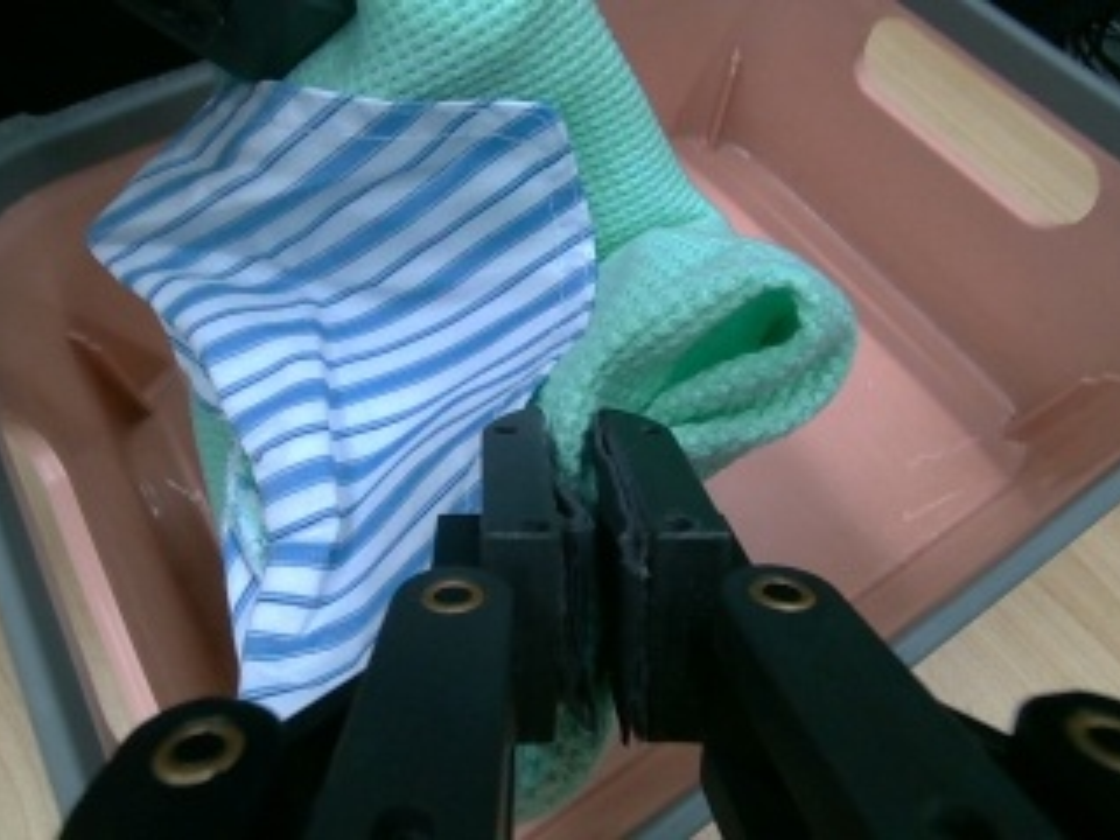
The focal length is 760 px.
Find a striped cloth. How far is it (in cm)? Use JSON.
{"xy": [351, 236], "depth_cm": 13.2}
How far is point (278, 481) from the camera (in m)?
0.118
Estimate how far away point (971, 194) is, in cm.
22.6
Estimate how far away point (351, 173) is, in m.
0.125
